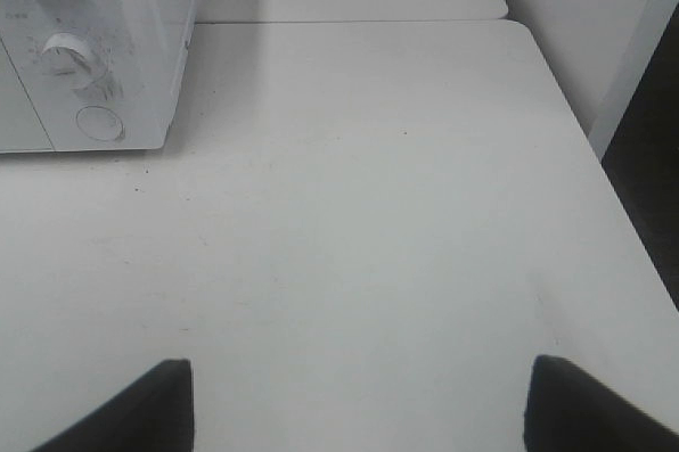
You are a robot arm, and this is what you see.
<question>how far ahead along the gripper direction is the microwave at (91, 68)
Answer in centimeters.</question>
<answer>34.8</answer>
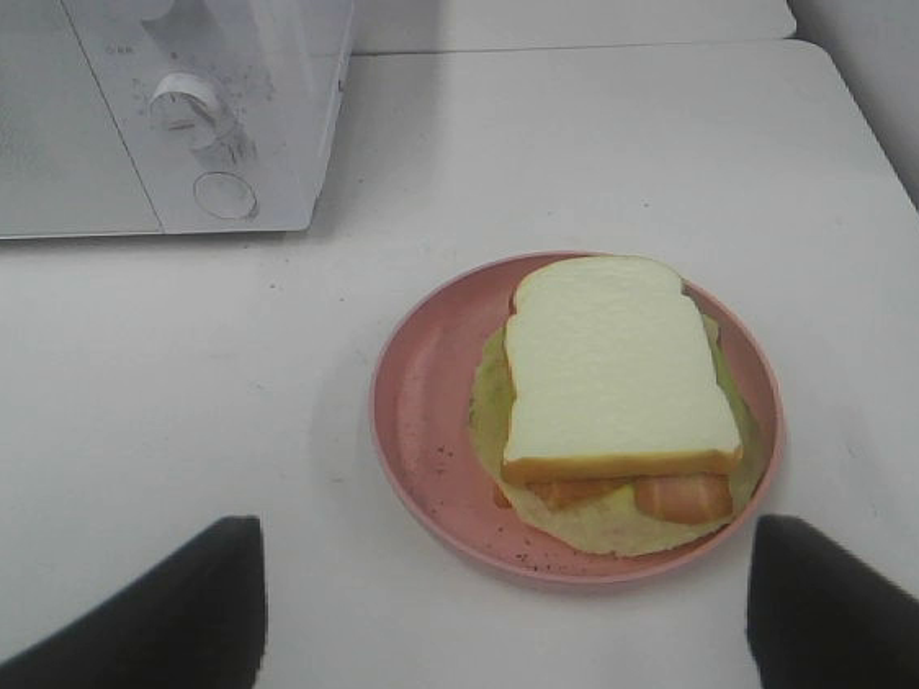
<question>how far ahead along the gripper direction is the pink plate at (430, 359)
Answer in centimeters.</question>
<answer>32.8</answer>
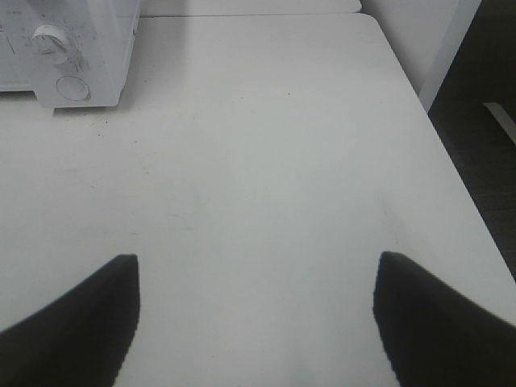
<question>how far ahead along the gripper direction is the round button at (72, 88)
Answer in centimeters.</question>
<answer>39.1</answer>
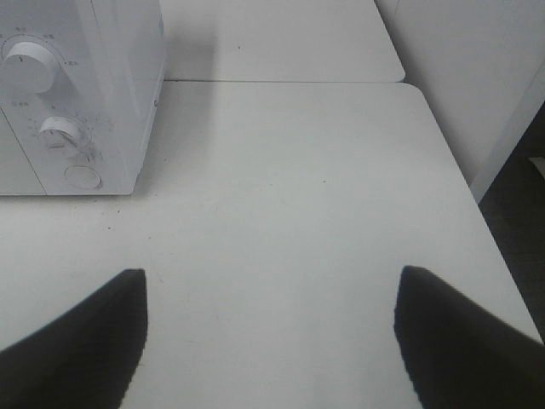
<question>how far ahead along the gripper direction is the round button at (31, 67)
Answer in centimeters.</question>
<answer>24.8</answer>
